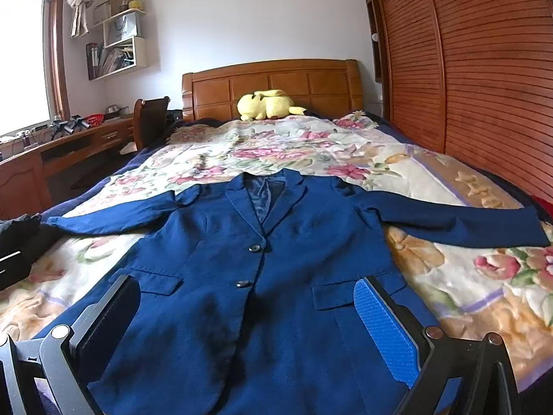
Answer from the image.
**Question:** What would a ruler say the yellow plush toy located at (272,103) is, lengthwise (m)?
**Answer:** ~0.35 meters.

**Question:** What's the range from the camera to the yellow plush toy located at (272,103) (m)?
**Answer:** ~1.52 meters.

